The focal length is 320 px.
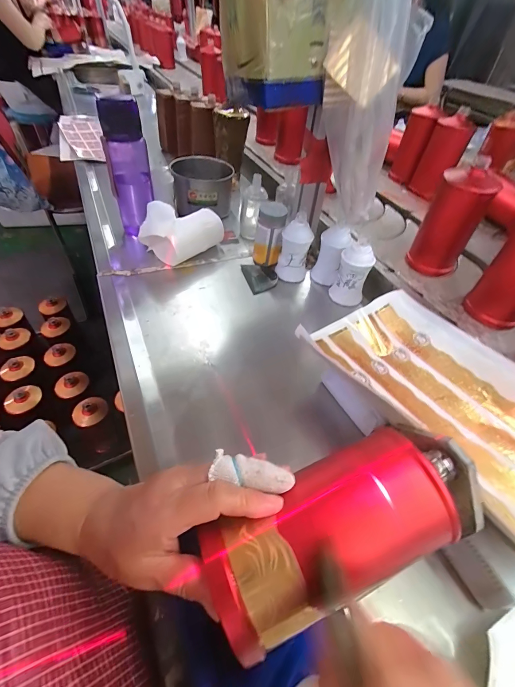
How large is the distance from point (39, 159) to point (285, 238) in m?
1.490

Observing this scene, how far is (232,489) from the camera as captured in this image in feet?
0.694

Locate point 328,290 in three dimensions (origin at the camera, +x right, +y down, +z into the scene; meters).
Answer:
(0.134, -0.100, 0.606)

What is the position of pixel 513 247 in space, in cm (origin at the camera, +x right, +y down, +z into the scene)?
(37.6, -14.1, 46.6)

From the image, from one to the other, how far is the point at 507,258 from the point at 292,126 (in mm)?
721

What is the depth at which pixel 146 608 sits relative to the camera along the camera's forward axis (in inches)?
9.81

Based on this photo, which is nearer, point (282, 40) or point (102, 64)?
point (282, 40)

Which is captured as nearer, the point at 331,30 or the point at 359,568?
the point at 359,568

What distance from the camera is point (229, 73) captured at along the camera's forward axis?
45.3cm

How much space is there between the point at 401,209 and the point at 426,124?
242mm

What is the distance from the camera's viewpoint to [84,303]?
155.2cm

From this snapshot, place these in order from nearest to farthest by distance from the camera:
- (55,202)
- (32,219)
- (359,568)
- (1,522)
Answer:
(359,568)
(1,522)
(55,202)
(32,219)

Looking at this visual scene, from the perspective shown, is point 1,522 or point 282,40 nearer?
point 1,522

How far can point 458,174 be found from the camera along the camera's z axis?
515mm

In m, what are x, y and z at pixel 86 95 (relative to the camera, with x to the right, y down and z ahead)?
(-0.726, -1.049, 1.350)

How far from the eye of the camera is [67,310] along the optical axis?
1088 mm

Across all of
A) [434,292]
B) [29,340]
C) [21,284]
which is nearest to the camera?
[434,292]

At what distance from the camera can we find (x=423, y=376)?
16.06 inches

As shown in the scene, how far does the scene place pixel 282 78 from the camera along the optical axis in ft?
1.265

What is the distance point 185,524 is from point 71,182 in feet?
4.541

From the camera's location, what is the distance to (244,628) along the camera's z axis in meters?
0.196

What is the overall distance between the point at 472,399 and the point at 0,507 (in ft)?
1.585

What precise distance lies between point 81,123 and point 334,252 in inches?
33.70
